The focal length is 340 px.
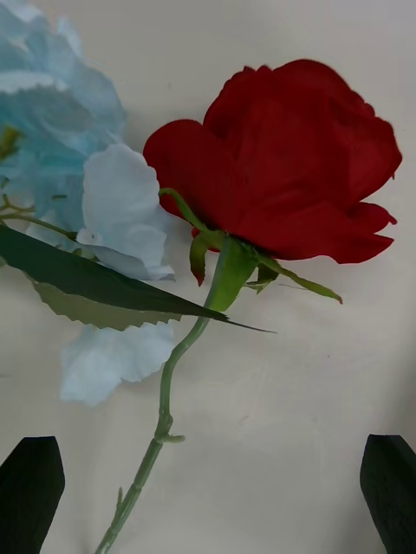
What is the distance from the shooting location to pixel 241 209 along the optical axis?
0.375 ft

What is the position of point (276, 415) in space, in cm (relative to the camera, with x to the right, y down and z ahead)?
(4.2, 7.9, 19.6)

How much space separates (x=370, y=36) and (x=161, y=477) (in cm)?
25.5

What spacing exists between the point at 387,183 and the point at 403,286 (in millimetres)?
55

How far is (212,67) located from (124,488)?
0.237 metres

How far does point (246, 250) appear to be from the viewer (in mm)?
126

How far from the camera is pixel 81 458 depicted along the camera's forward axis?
0.662 ft

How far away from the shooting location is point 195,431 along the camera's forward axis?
0.198 m

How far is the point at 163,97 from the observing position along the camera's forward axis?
0.505 feet

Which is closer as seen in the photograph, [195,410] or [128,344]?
[128,344]

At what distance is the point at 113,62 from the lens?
150 mm

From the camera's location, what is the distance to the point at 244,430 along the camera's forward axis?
0.650ft

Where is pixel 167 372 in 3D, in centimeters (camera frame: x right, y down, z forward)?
(-2.0, 5.2, 18.8)

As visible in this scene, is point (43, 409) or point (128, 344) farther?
point (43, 409)

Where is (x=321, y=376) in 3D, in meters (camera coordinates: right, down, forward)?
(0.066, 0.055, 0.190)

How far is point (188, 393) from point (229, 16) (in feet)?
0.609

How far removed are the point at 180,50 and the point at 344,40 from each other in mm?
73

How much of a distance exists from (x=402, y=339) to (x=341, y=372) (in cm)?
3.8

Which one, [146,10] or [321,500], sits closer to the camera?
[146,10]

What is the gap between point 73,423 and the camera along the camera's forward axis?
0.196 meters

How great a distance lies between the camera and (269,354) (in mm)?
186
